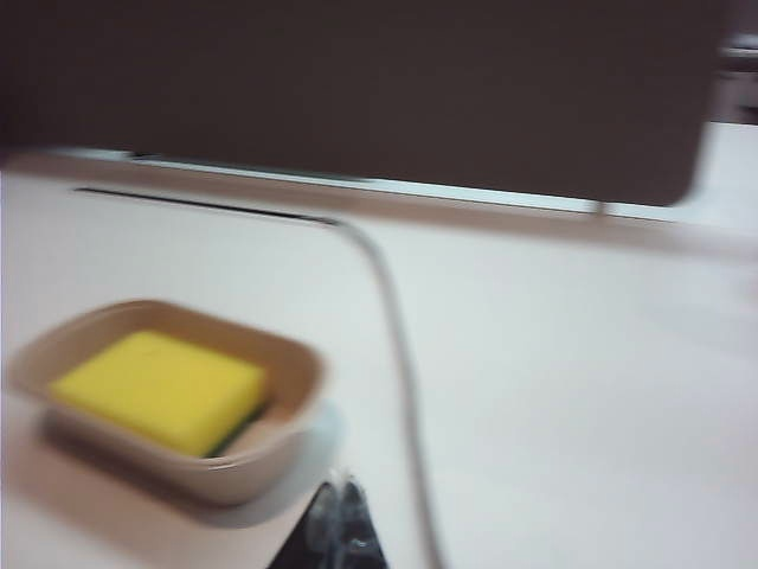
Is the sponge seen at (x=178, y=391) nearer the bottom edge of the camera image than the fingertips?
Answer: No.
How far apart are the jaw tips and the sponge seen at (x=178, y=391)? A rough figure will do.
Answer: My estimate: 24 cm.
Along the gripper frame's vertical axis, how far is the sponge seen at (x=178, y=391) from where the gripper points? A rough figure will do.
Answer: Move the gripper 11 cm down.
